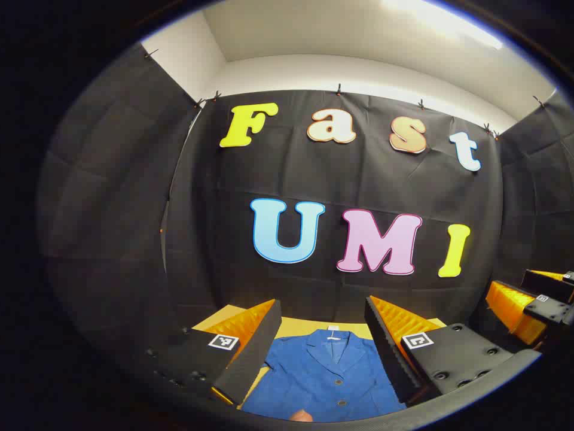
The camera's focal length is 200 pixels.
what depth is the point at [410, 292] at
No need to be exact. From the viewpoint of this photo, the point at [410, 292] is 27 inches away.
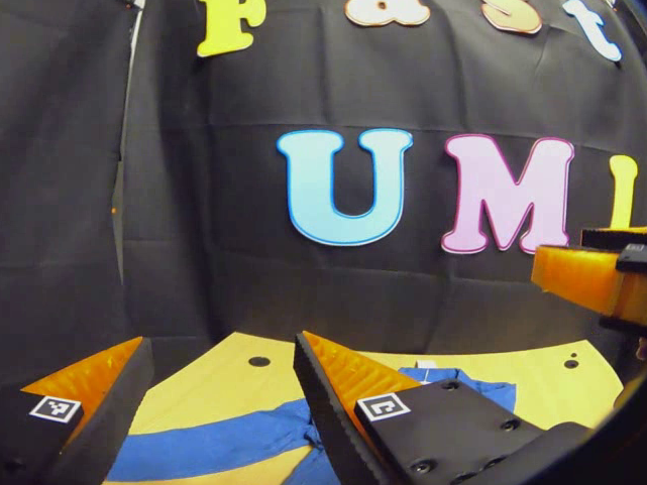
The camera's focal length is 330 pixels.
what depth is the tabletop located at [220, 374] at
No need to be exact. From the viewpoint of this photo, the tabletop located at [220, 374] is 27 inches away.
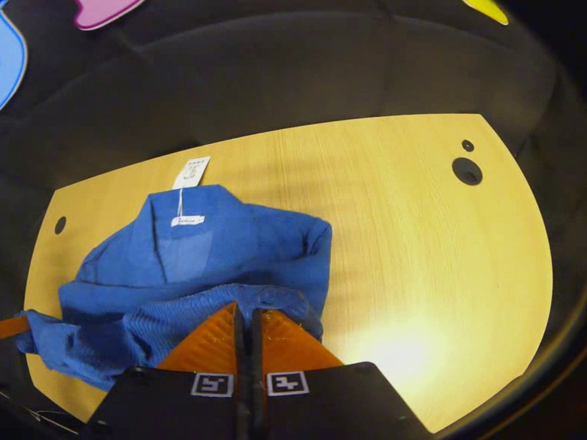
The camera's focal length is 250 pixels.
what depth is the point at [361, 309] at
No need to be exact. From the viewpoint of this photo, the point at [361, 309] is 10 inches away.
